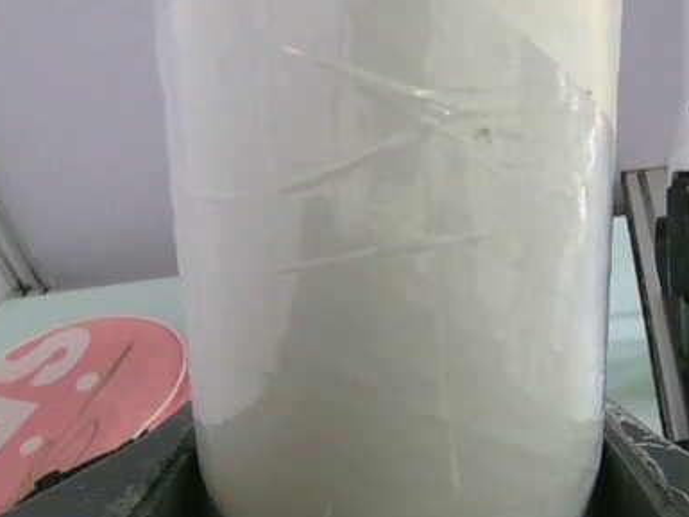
true distance the point at (500,453) to the point at (43,457):
60.7 centimetres
the point at (43,457) range from camera:
62.1 centimetres
the point at (6,322) depth:
89.0 centimetres
the point at (500,453) distance to camera:
8.5 centimetres
the point at (331,448) depth (from camera):
8.5 centimetres
closer to camera (the point at (432,65) vs the point at (153,424)):
The point at (432,65)
